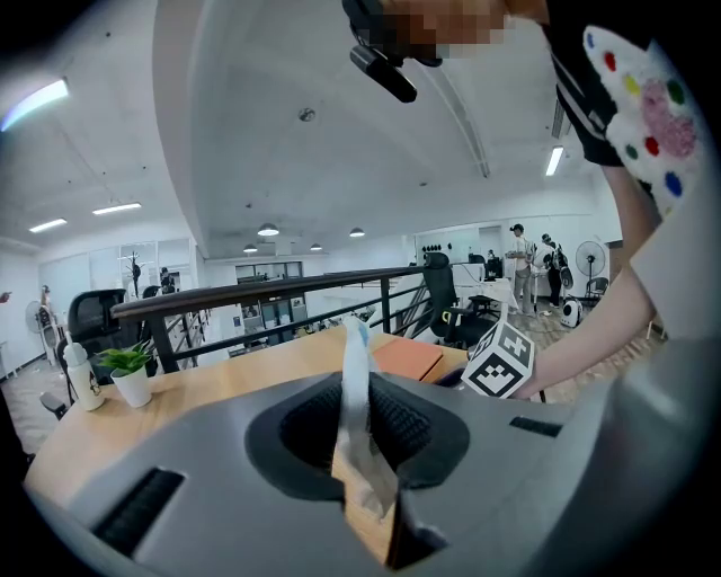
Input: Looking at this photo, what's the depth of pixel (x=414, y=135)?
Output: 8.6 feet or so.
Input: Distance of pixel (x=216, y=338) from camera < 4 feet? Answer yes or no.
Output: No
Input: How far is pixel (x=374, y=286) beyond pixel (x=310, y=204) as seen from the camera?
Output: Pixel (x=374, y=286) sits 6.3 feet further back.
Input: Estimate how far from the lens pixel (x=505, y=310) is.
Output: Somewhere near 4.9 feet.
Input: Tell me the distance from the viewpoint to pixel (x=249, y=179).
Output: Somewhere near 10.7 feet.
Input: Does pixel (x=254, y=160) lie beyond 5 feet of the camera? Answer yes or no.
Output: Yes
